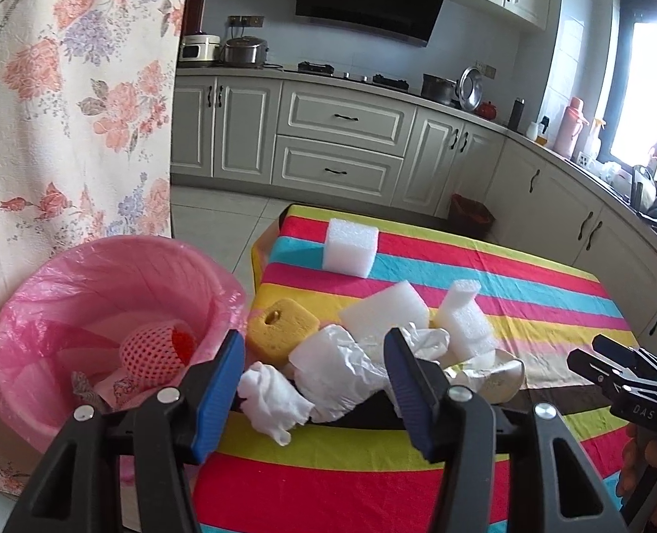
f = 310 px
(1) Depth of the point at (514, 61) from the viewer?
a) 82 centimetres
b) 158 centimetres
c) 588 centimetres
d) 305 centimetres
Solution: b
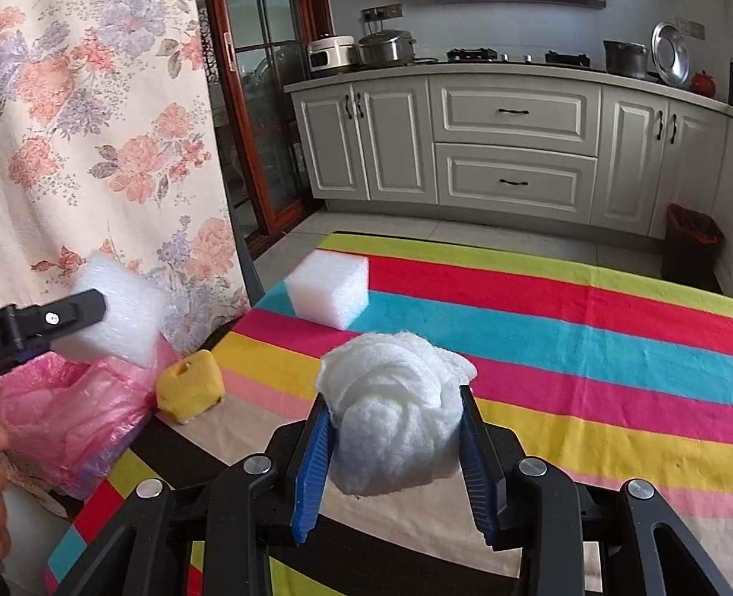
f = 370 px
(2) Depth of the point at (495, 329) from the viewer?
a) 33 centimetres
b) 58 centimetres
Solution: a
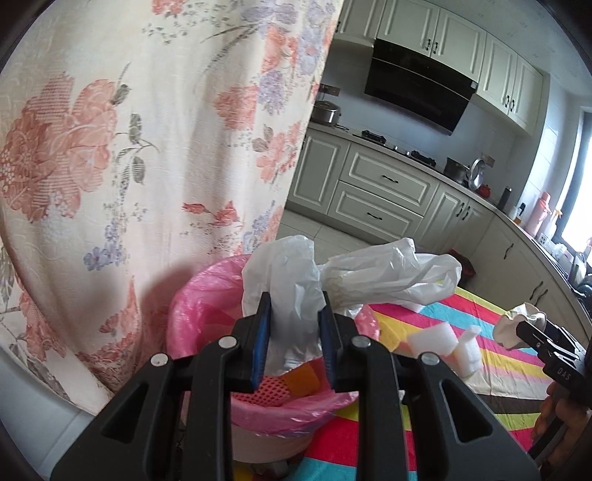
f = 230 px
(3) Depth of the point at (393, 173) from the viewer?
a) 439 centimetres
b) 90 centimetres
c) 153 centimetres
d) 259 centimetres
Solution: c
